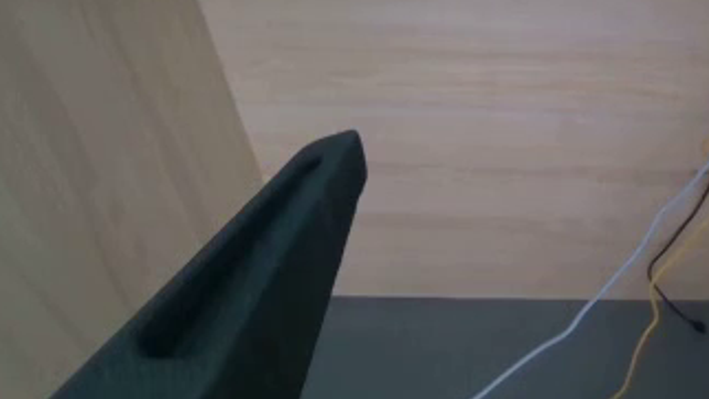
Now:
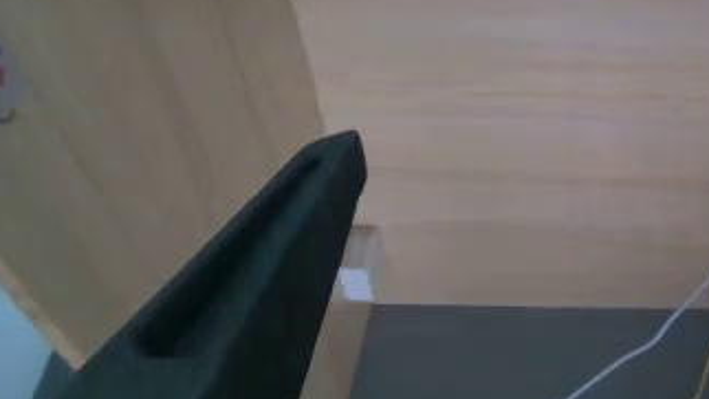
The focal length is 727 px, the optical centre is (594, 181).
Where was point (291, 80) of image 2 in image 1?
[193, 68]
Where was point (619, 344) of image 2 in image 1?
[550, 335]
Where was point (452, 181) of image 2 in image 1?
[373, 171]
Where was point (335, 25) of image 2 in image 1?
[239, 14]
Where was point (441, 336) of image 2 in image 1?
[372, 326]
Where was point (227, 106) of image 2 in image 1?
[108, 91]
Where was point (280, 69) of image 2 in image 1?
[179, 57]
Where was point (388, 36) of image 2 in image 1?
[293, 25]
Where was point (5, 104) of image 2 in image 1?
out of view
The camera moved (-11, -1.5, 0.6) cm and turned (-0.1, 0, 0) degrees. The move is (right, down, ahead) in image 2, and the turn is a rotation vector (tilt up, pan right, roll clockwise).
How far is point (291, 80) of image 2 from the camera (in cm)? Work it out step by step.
Same point in image 1: (193, 68)
Lens distortion: small
Corrected for the turn = (193, 68) rotated by (0.1, 0, 0) degrees = (193, 67)
Shift in x = 193 - 291 = -98 px
Pixels from centre = 193 - 594 = -401 px
Depth = (focal length · move right - pixels from centre · move ahead) / shift = (727 · (-11) - (-401) · 0.6) / (-98) = (-7997 - (-240.6)) / (-98) = -7756.4 / (-98) = 79.1 cm
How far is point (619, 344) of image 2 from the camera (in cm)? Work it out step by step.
Same point in image 1: (550, 335)
Lens distortion: small
Corrected for the turn = (550, 335) rotated by (0.1, 0, 0) degrees = (550, 334)
Shift in x = 550 - 619 = -69 px
Pixels from centre = 550 - 594 = -44 px
Depth = (focal length · move right - pixels from centre · move ahead) / shift = (727 · (-11) - (-44) · 0.6) / (-69) = (-7997 - (-26.4)) / (-69) = -7970.6 / (-69) = 115.5 cm
